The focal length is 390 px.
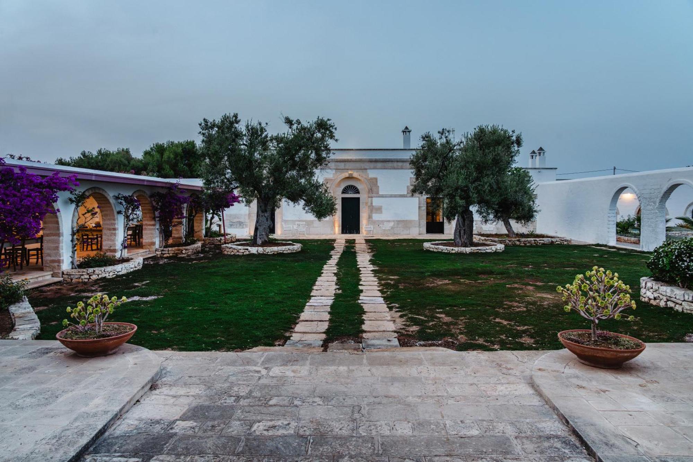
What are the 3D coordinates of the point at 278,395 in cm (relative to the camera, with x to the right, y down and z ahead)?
(-55, 132, 315)

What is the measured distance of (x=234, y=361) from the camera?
12.8 ft

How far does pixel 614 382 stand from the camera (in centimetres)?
321

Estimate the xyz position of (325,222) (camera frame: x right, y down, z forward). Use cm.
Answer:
(-120, -47, 2203)

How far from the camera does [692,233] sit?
52.7 ft

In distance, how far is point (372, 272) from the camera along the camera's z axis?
994 centimetres

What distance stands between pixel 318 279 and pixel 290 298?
191 cm

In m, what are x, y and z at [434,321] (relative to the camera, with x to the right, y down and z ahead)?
(1.25, 1.29, 5.57)

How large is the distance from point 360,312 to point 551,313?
2896 mm

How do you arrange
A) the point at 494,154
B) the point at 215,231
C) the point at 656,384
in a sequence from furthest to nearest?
the point at 215,231 → the point at 494,154 → the point at 656,384

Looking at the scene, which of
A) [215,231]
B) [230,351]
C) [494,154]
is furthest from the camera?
[215,231]

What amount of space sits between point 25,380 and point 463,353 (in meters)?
3.99

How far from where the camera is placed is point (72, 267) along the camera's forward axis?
9219mm

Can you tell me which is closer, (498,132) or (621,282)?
(621,282)

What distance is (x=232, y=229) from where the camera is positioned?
21828 mm

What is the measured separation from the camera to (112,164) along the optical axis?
28.1 m

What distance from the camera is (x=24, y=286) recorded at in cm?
711

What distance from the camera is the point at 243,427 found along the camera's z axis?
2662 mm

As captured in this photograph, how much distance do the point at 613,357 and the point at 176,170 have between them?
29123mm

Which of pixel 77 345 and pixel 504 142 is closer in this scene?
pixel 77 345

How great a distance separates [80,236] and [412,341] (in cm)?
1213

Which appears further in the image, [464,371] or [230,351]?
[230,351]

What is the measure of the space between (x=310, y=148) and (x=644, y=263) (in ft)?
34.9
